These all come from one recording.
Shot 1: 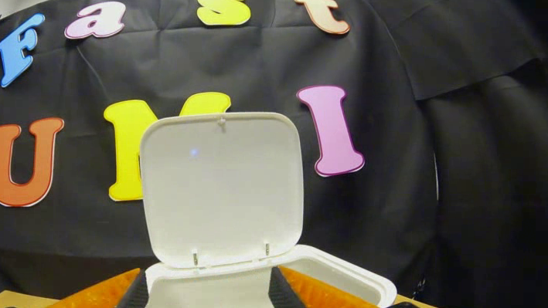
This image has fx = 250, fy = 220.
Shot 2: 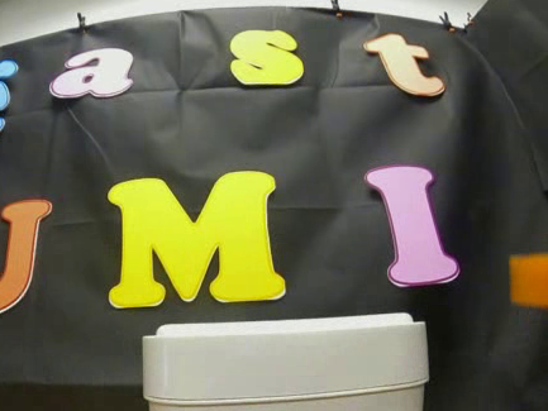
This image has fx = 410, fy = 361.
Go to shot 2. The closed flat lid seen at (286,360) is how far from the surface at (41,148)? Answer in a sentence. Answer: The surface at (41,148) and the closed flat lid seen at (286,360) are 0.942 meters apart.
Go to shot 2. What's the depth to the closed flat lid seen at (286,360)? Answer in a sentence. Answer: The camera is separated from the closed flat lid seen at (286,360) by 0.212 meters.
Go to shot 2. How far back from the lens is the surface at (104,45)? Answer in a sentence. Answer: The camera is separated from the surface at (104,45) by 1.066 meters.
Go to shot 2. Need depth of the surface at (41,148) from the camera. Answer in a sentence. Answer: The range from the camera to the surface at (41,148) is 0.897 meters.
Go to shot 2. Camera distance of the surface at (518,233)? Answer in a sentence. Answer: The camera is separated from the surface at (518,233) by 0.834 meters.
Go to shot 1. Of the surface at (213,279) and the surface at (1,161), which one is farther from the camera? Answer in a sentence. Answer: Of the surface at (1,161) and the surface at (213,279), the more distant from the viewpoint is the surface at (1,161).
